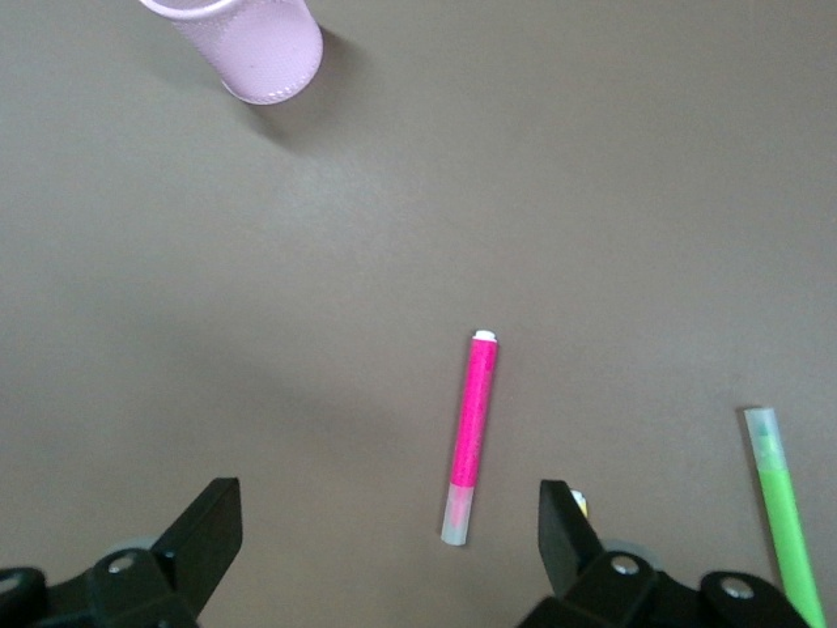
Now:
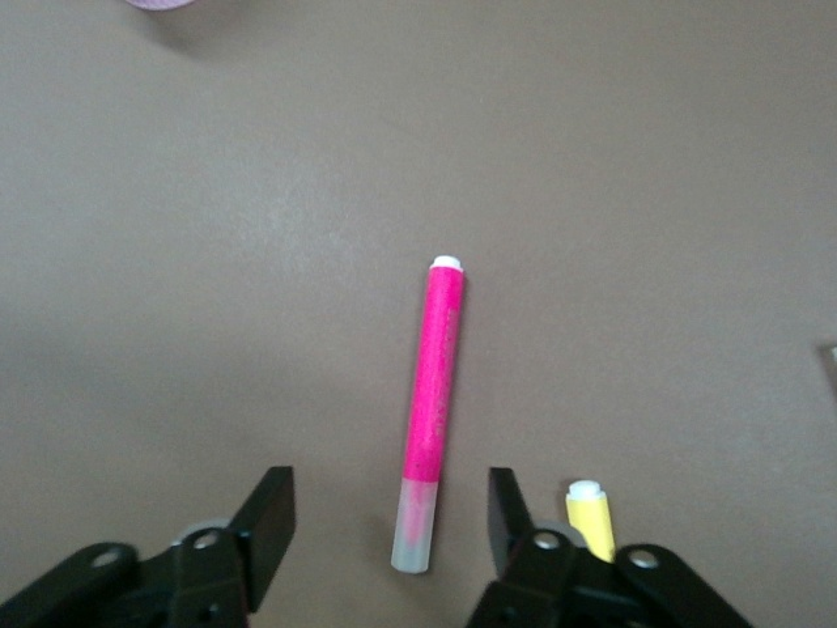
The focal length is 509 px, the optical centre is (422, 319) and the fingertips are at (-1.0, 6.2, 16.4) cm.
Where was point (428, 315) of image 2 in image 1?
[471, 373]
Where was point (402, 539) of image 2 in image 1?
[448, 523]
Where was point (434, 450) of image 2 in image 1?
[473, 466]
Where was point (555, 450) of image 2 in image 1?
[554, 468]
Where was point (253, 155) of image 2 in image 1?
[338, 234]
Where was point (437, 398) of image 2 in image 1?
[476, 431]
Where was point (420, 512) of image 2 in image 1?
[461, 506]
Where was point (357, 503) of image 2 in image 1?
[413, 496]
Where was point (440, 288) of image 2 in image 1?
[481, 355]
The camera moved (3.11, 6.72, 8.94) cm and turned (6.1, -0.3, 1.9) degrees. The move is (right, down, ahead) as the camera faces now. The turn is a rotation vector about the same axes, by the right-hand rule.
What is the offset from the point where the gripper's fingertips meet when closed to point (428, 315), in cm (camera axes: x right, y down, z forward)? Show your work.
Same point in image 1: (471, 373)
Lens distortion: small
Corrected for the turn = (471, 373) rotated by (-6.1, 0.3, -1.9) degrees = (477, 427)
Disparity in y = 427 - 315 = 112 px
Pixels from centre = 427 - 319 = 108 px
Depth = (focal length · move down - pixels from centre · move ahead) / disparity = (509 · 6.72 - 108 · 8.94) / 112 = (3420.48 - 965.52) / 112 = 2454.96 / 112 = 21.9 cm
Right of the camera = (x - centre x) · depth / focal length = (428 - 422) · 21.9 / 509 = 0.3 cm
Down from the camera = (y - centre y) · depth / focal length = (315 - 319) · 21.9 / 509 = -0.2 cm
Offset = (right, down, depth) - fingertips = (0.3, -0.2, 21.9) - (-1.0, 6.2, 16.4) = (1.3, -6.4, 5.5) cm
Between the fingers? no
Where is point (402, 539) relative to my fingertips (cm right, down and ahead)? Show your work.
Same point in image 1: (448, 523)
Lens distortion: small
Corrected for the turn = (448, 523) rotated by (-6.1, 0.3, -1.9) degrees = (460, 588)
Disparity in x = 460 - 402 = 58 px
Pixels from centre = 460 - 422 = 38 px
Depth = (focal length · move right - pixels from centre · move ahead) / disparity = (509 · 3.11 - 38 · 8.94) / 58 = (1582.99 - 339.72) / 58 = 1243.27 / 58 = 21.4 cm
Right of the camera = (x - centre x) · depth / focal length = (402 - 422) · 21.4 / 509 = -0.8 cm
Down from the camera = (y - centre y) · depth / focal length = (539 - 319) · 21.4 / 509 = 9.2 cm
Offset = (right, down, depth) - fingertips = (-0.8, 9.2, 21.4) - (-1.0, 6.2, 16.4) = (0.2, 3.0, 5.0) cm
Between the fingers? no
